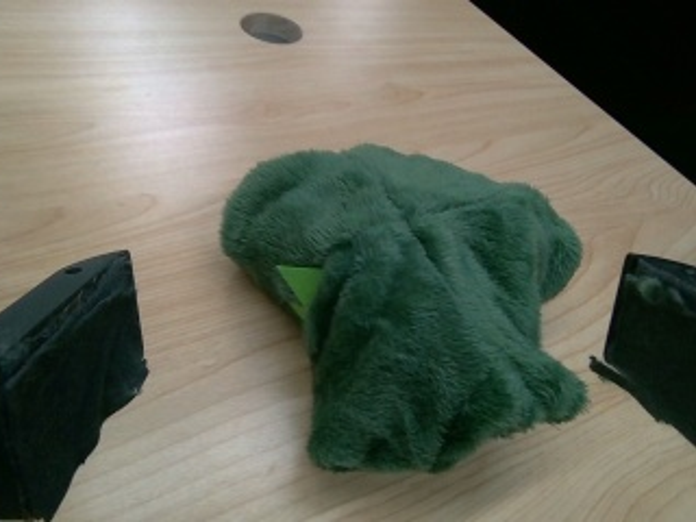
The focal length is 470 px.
<question>whether the green plush cloth seen at (407, 305) is farther from the viewer than point (518, 490)
Write 1 for yes and 0 for no.</question>
<answer>0</answer>
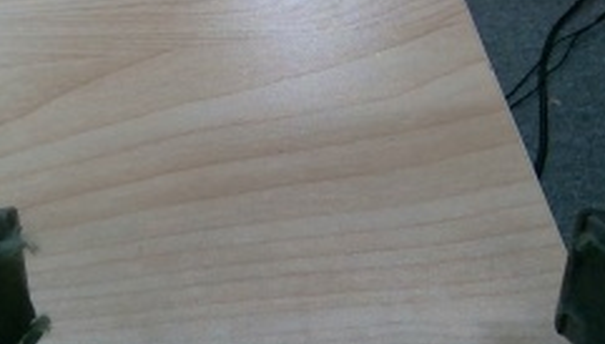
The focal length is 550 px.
<question>whether point (468, 104) is farther from the viewer than point (360, 254)
Write 1 for yes and 0 for no.</question>
<answer>1</answer>
